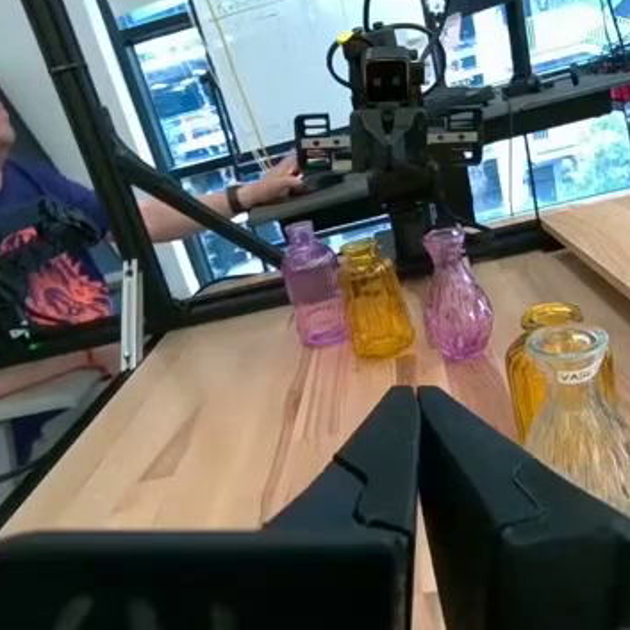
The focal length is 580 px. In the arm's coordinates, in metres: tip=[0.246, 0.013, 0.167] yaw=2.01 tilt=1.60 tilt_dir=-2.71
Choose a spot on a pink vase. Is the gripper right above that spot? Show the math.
Pink vase: pixel (455, 307)
Where the gripper would land: below the image
Gap right in the image ≈ 0.042 m
Gap up in the image ≈ 0.375 m
Image right, in the arm's axes = (cos(yaw), sin(yaw)) = (cos(2.01), sin(2.01)) = (-0.425, 0.905)
Image up, in the arm's axes = (-sin(yaw), cos(yaw)) = (-0.905, -0.425)
Move = gap right * image right + gap up * image up = 0.042 * (-0.425, 0.905) + 0.375 * (-0.905, -0.425) = (-0.357, -0.121) m
Goal = tip + move = (0.246, 0.013) + (-0.357, -0.121) = (-0.111, -0.108) m
Length of the move = sqrt((-0.357)^2 + (-0.121)^2) = 0.377 m
Lined up (within 0.02 m)? 0.377 >= 0.02, so no
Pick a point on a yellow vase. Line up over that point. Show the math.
Yellow vase: pixel (381, 332)
Where the gripper would land: below the image
Gap right in the image ≈ -0.028 m
Gap up in the image ≈ 0.413 m
Image right, in the arm's axes = (cos(yaw), sin(yaw)) = (cos(2.01), sin(2.01)) = (-0.425, 0.905)
Image up, in the arm's axes = (-sin(yaw), cos(yaw)) = (-0.905, -0.425)
Move = gap right * image right + gap up * image up = -0.028 * (-0.425, 0.905) + 0.413 * (-0.905, -0.425) = (-0.362, -0.201) m
Goal = tip + move = (0.246, 0.013) + (-0.362, -0.201) = (-0.116, -0.188) m
Length of the move = sqrt((-0.362)^2 + (-0.201)^2) = 0.414 m
Lined up to begin with (within 0.02 m)? 0.414 >= 0.02, so no
